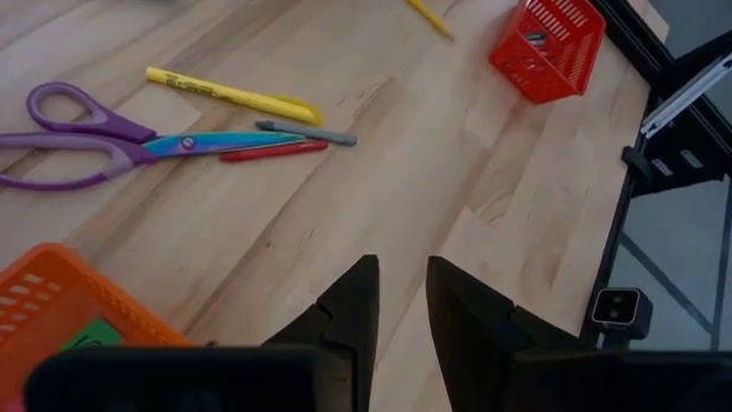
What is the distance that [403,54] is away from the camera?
399 mm

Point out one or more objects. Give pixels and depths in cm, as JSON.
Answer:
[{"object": "yellow marker", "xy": [232, 95], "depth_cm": 30.1}]

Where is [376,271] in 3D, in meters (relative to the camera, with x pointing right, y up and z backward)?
(0.003, -0.016, -0.093)

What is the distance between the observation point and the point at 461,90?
0.423m

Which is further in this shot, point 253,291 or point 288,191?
point 288,191

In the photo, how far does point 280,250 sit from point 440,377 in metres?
0.178

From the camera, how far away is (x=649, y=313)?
0.382m

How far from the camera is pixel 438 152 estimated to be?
15.24 inches

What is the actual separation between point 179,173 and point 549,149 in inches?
16.16

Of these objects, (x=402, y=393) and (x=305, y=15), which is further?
(x=305, y=15)

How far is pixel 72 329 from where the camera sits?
0.747 feet

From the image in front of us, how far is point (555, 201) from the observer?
0.446 meters

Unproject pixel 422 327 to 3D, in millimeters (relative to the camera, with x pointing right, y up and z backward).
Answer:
(49, -107, -331)

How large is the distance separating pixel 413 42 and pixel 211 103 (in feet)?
0.743

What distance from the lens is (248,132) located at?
1.008ft

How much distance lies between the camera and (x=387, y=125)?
1.207ft

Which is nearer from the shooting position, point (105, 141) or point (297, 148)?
point (105, 141)

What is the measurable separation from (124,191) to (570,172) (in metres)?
0.474
